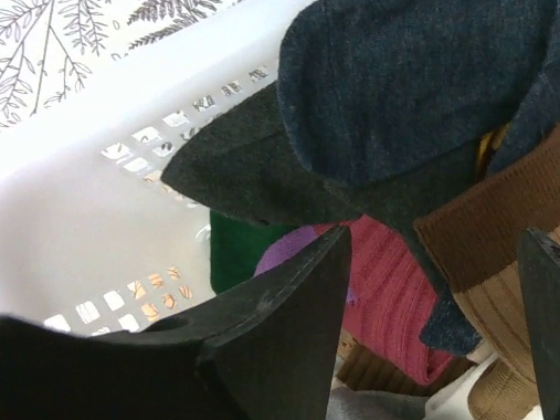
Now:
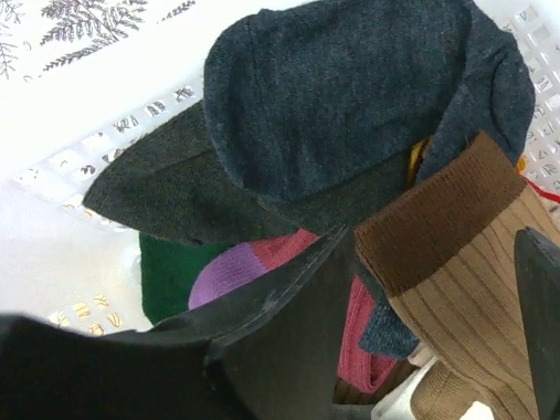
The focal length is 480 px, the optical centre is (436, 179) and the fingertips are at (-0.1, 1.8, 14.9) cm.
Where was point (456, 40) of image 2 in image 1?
[536, 26]
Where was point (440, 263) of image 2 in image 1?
[508, 260]
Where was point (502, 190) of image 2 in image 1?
out of view
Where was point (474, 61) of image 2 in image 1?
[556, 49]
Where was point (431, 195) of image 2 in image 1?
[503, 189]
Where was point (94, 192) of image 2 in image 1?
[171, 169]
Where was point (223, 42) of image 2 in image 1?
[300, 23]
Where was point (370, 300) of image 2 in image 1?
[433, 294]
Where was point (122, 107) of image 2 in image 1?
[197, 87]
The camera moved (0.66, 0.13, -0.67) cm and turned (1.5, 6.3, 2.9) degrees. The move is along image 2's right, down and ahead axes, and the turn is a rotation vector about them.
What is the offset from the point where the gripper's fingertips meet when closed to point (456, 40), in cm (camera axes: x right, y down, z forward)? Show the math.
Match in image 1: (536, 26)
Lens distortion: small
With the camera's turn undone = (536, 26) rotated by (-1.5, -6.3, -2.9) degrees = (474, 39)
Shift in x = 474 - 456 = 18 px
Pixels from centre = 474 - 436 = 38 px
Depth = (focal length × move right - pixels from centre × move ahead) / shift = (480 × 0.66 - 38 × (-0.67)) / 18 = (316.8 - (-25.46)) / 18 = 342.26 / 18 = 19.0 cm
Right of the camera = (x - centre x) × depth / focal length = (456 - 436) × 19.0 / 480 = 0.8 cm
Down from the camera = (y - centre y) × depth / focal length = (40 - 179) × 19.0 / 480 = -5.5 cm
Offset = (right, down, depth) - fingertips = (0.8, -5.5, 19.0) - (-0.1, 1.8, 14.9) = (0.9, -7.3, 4.1) cm
Is that point where the fingertips would close? no
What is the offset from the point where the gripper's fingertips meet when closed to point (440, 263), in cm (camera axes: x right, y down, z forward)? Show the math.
Match in image 1: (508, 260)
Lens distortion: small
With the camera's turn undone = (508, 260) rotated by (-1.5, -6.3, -2.9) degrees = (459, 270)
Shift in x = 459 - 440 = 19 px
Pixels from centre = 459 - 436 = 23 px
Depth = (focal length × move right - pixels from centre × move ahead) / shift = (480 × 0.66 - 23 × (-0.67)) / 19 = (316.8 - (-15.41)) / 19 = 332.21 / 19 = 17.5 cm
Right of the camera = (x - centre x) × depth / focal length = (440 - 436) × 17.5 / 480 = 0.1 cm
Down from the camera = (y - centre y) × depth / focal length = (263 - 179) × 17.5 / 480 = 3.1 cm
Offset = (right, down, depth) - fingertips = (0.1, 3.1, 17.5) - (-0.1, 1.8, 14.9) = (0.2, 1.3, 2.6) cm
Is that point where the fingertips would close? no
